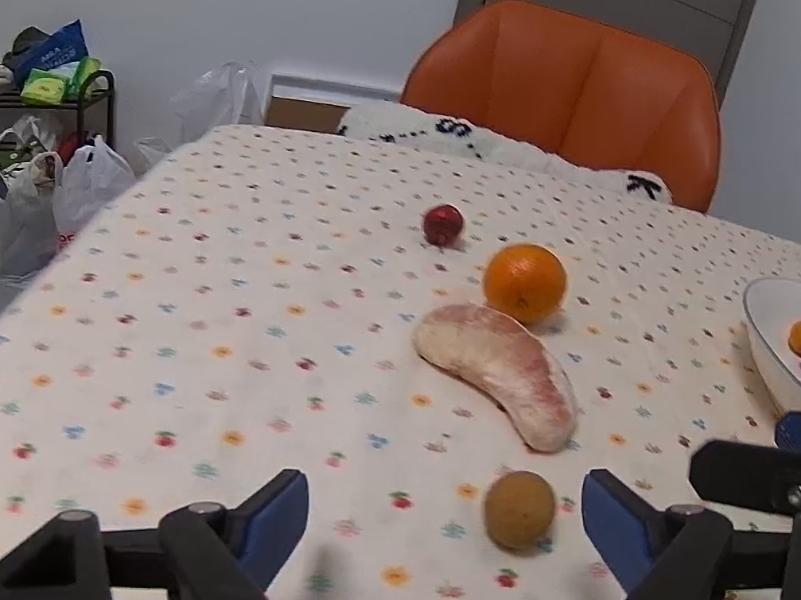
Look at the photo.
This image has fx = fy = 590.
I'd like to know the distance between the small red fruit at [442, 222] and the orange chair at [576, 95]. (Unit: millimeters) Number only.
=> 602
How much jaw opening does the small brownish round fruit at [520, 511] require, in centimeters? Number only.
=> 2.5
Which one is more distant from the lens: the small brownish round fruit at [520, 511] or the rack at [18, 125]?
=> rack
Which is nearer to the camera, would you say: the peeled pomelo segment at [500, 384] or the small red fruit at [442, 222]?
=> peeled pomelo segment
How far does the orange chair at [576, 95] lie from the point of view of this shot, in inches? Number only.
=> 33.3
